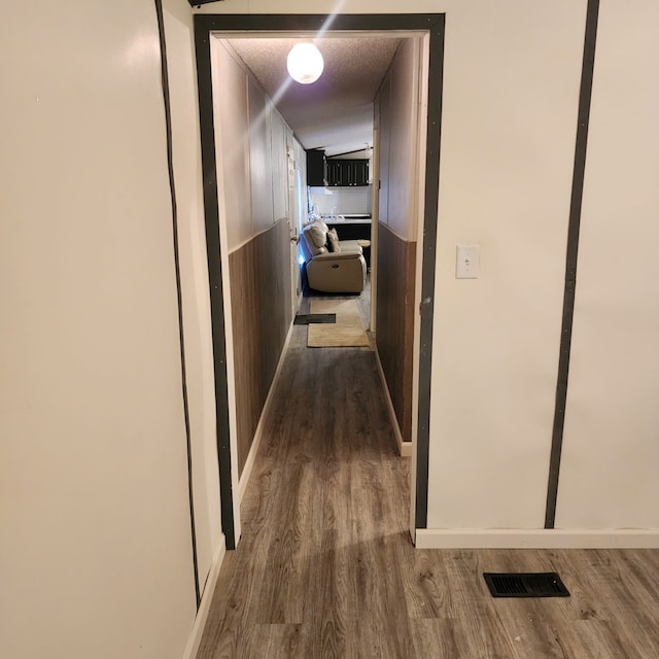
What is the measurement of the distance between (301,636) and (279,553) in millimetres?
458

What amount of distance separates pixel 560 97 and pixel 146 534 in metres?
1.90

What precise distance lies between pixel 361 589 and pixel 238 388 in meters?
1.02

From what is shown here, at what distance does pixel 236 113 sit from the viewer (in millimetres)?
2801

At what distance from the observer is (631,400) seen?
7.34ft

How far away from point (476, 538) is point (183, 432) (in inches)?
52.9

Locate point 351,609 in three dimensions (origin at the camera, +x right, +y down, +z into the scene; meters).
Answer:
(0.08, 1.00, 2.04)

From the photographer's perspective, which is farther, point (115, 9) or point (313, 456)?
point (313, 456)

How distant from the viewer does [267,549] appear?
2377 mm

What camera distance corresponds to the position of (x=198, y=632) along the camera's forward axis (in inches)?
73.4

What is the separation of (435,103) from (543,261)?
0.69m

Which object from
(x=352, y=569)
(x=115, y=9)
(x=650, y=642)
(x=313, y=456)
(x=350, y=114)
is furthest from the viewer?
(x=350, y=114)

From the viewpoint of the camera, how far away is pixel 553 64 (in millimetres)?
1948

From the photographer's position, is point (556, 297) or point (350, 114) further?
point (350, 114)

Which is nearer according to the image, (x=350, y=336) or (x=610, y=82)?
(x=610, y=82)

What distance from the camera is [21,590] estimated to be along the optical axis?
2.73 ft

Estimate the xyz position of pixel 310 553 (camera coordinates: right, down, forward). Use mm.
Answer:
(-78, 922, 2350)

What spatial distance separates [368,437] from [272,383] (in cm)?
93

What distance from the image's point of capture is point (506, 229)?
6.83 ft

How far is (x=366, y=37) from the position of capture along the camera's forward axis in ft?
6.41

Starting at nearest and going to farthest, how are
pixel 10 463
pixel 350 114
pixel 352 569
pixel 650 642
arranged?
pixel 10 463
pixel 650 642
pixel 352 569
pixel 350 114

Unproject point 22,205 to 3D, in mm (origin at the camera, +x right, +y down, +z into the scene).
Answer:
(-452, -183, 840)

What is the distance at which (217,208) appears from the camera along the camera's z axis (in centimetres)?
208
